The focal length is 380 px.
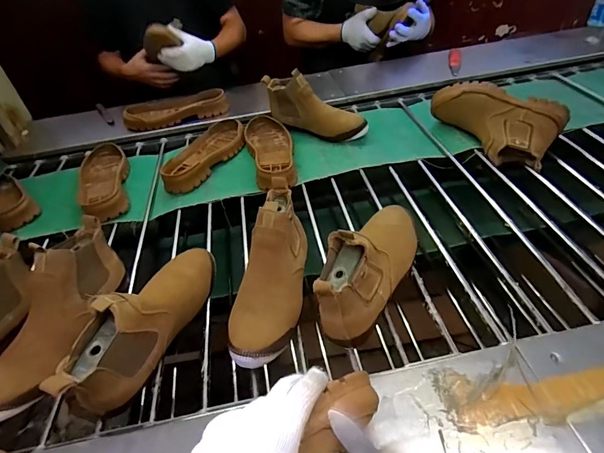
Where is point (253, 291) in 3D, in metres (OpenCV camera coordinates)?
(-0.072, 0.097, 0.561)

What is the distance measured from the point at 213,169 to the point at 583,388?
2.609ft

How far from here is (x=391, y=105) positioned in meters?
1.092

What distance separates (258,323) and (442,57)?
1206 millimetres

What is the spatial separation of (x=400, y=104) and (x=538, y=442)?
35.48 inches

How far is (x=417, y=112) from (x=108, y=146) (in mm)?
850

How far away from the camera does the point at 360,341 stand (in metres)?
0.529

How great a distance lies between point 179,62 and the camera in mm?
1154

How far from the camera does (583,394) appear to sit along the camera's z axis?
0.432 meters

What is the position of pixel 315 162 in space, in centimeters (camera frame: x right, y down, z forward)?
(3.3, -15.6, 91.1)

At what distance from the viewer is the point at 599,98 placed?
1.002 metres

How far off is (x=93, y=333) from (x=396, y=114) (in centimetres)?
89.4

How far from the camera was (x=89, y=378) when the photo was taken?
1.420 ft

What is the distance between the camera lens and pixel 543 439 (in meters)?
0.404

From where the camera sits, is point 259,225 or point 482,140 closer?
point 259,225

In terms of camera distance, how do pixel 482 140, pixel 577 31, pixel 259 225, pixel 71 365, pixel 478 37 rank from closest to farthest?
pixel 71 365 → pixel 259 225 → pixel 482 140 → pixel 577 31 → pixel 478 37

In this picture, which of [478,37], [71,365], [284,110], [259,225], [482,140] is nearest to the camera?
[71,365]

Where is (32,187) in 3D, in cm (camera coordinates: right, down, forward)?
(-69.9, -10.2, 97.3)

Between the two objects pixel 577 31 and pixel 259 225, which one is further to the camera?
pixel 577 31

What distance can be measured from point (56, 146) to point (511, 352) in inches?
46.94

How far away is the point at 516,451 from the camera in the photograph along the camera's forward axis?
399 millimetres

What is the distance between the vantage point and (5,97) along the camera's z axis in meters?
1.069

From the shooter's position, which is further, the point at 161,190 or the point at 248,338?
the point at 161,190
